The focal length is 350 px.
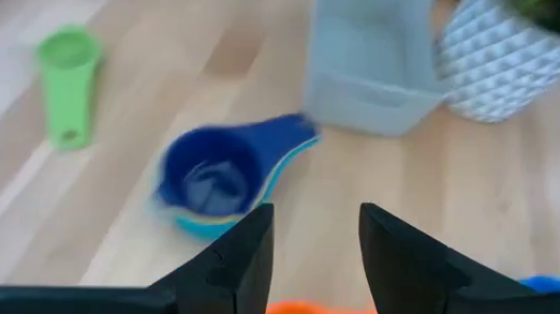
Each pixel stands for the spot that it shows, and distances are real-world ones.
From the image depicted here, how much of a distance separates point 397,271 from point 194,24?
15.88 inches

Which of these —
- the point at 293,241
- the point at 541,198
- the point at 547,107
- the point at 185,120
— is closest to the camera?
the point at 293,241

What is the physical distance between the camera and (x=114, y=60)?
365mm

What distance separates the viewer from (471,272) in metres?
0.063

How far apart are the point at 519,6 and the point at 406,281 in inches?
13.84

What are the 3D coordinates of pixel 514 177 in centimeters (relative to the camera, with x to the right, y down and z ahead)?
(25.9, 2.2, 37.8)

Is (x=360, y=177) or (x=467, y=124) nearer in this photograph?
(x=360, y=177)

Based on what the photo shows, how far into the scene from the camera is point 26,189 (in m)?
0.285

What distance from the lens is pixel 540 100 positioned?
1.475ft

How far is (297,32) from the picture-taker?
43.4 cm

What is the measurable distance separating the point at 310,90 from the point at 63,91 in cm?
22.6

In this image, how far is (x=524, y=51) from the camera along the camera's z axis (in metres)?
0.319

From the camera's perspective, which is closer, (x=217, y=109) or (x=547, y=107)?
(x=217, y=109)

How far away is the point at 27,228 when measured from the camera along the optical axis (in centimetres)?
27.0

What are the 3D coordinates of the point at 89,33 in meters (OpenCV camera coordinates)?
(-0.193, -0.125, 0.350)

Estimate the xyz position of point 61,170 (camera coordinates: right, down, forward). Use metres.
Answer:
(-0.187, 0.012, 0.298)

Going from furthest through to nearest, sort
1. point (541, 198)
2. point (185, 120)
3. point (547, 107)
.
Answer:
1. point (547, 107)
2. point (541, 198)
3. point (185, 120)

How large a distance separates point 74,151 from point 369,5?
0.377m

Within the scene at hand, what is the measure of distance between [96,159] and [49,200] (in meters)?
0.049

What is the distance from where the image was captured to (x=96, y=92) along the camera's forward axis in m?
0.342

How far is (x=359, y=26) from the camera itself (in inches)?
17.89

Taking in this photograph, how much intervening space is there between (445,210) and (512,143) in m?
0.143
